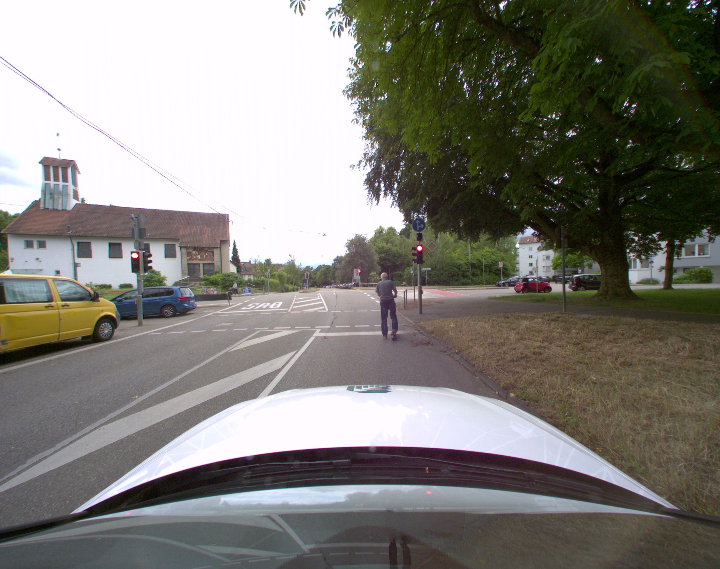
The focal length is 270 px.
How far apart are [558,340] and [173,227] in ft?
173

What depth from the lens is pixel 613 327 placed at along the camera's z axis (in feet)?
19.0

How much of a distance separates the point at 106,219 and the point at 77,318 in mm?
47104

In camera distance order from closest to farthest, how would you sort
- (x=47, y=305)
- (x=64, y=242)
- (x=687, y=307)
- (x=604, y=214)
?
(x=47, y=305) → (x=687, y=307) → (x=604, y=214) → (x=64, y=242)

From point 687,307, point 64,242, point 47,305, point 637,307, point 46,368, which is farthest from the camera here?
point 64,242

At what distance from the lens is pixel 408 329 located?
8689 millimetres

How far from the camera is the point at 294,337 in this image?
7.51 m

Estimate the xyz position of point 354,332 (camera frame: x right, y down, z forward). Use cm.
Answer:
(-33, 151, 835)

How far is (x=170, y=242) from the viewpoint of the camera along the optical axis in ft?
138

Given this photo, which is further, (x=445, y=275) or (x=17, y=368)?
(x=445, y=275)

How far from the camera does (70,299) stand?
23.7ft

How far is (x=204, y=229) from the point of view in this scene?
4527cm

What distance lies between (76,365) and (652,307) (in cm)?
1623

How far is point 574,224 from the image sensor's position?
50.7ft

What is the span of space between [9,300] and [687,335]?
1309 cm

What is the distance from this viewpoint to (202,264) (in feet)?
140

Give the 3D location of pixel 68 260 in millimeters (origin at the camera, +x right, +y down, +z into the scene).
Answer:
(-40604, -3037, 36932)

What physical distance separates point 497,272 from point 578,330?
41501 millimetres

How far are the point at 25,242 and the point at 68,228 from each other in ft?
15.2

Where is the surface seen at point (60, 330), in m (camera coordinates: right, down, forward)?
(-7.61, 1.18, 6.73)

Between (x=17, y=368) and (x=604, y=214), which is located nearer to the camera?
(x=17, y=368)

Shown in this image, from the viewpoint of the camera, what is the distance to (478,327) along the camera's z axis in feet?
22.6

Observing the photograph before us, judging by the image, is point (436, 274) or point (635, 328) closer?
point (635, 328)
